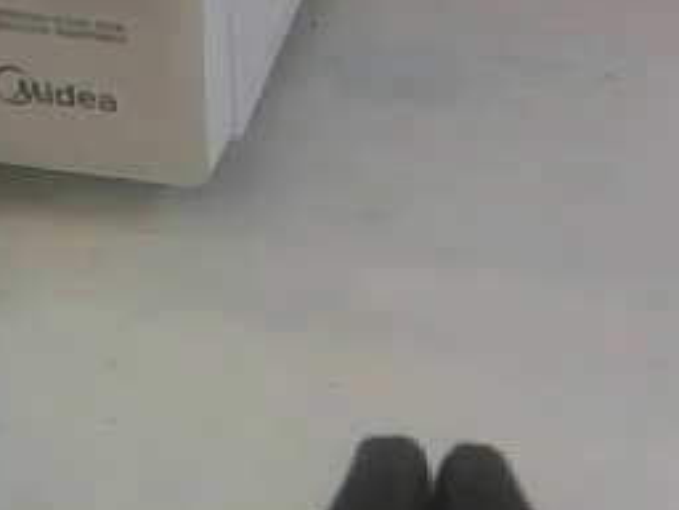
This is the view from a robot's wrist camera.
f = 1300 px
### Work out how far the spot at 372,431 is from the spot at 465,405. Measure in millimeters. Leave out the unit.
26

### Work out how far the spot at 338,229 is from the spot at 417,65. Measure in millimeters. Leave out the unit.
104

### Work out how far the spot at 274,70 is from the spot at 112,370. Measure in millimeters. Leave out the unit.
164

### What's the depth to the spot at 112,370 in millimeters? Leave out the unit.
361

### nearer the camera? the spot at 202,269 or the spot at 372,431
spot at 372,431

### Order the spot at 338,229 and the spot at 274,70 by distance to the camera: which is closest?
spot at 338,229

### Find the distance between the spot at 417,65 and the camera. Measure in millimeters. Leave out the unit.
486

